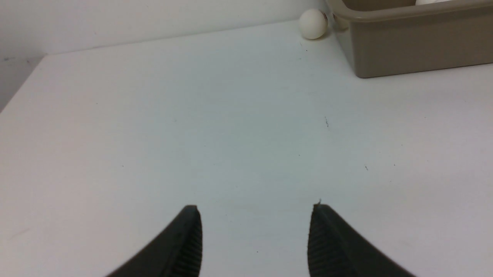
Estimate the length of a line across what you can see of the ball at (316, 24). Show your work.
Real size ≈ 4.0 cm
Edge pixels: (299, 24), (327, 24)
Apparent size = 327 - 299 = 28 px
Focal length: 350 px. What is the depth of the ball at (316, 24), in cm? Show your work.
Depth = focal length × real size / apparent size = 350 × 4.0 / 28 = 50.0 cm
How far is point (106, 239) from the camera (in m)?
0.291
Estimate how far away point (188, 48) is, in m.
0.543
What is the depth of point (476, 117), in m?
0.344
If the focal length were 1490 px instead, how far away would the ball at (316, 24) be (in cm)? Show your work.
Depth = focal length × real size / apparent size = 1490 × 4.0 / 28 = 212.9 cm
